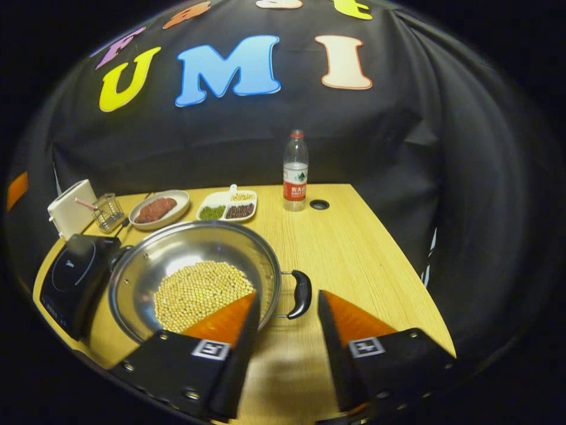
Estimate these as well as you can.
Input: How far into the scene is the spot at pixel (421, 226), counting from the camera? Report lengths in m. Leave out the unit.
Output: 0.573
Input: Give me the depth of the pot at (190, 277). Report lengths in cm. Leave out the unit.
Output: 27.4
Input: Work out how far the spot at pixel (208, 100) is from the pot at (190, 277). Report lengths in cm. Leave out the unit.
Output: 57.5
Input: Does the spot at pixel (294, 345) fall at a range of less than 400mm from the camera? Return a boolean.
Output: True
